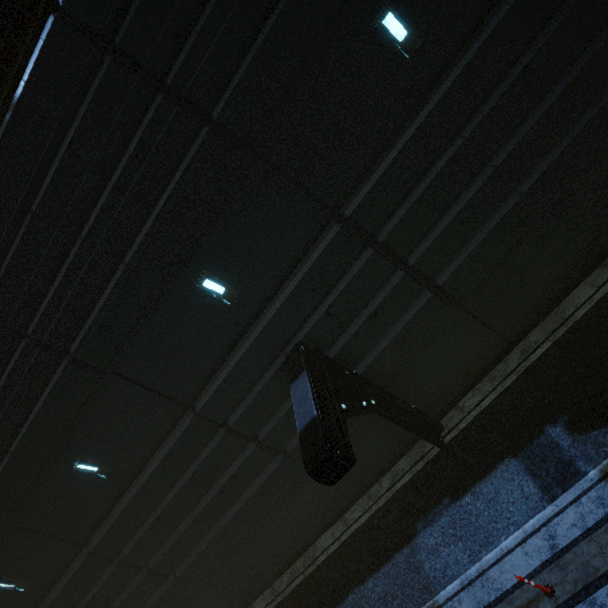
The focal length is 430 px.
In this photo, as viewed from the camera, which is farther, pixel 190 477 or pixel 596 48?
pixel 190 477

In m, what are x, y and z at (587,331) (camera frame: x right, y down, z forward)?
(6.41, 0.63, 9.78)

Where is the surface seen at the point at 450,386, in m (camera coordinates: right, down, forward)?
(3.97, 2.24, 11.64)

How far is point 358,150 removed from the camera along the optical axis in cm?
862

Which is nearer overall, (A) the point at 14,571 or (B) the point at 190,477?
(B) the point at 190,477

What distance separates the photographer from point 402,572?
10.4 meters

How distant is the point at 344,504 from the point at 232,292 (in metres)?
7.90

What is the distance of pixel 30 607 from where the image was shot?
13339mm

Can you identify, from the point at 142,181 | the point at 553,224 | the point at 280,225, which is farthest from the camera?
the point at 553,224

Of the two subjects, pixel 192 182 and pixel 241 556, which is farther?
pixel 241 556

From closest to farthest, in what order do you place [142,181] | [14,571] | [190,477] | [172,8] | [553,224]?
[172,8] → [142,181] → [553,224] → [190,477] → [14,571]

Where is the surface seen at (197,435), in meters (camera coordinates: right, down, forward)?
(-2.75, 3.40, 10.96)

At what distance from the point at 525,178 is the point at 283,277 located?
564 cm

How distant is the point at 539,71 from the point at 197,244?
24.4 ft

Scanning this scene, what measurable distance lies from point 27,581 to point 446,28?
711 inches

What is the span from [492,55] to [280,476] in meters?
11.0

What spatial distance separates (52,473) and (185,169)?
28.8ft

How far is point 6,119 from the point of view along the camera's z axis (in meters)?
7.44

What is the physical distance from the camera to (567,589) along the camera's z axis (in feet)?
24.7

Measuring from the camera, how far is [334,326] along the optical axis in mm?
10071

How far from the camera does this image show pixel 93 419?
10574mm

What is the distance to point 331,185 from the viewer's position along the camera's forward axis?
8.85 metres

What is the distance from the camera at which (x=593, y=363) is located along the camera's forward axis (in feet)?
30.4
